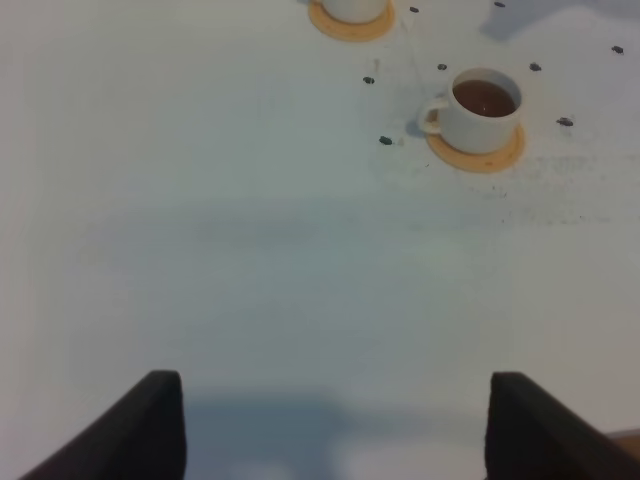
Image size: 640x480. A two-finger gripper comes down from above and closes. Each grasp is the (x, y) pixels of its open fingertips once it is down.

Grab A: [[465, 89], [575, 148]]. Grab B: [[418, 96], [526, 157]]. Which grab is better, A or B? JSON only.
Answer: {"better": "B", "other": "slips"}

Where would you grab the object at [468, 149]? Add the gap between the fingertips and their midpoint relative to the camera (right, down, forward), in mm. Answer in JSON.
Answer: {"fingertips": [[419, 105], [526, 141]], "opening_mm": 79, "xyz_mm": [108, -80, 430]}

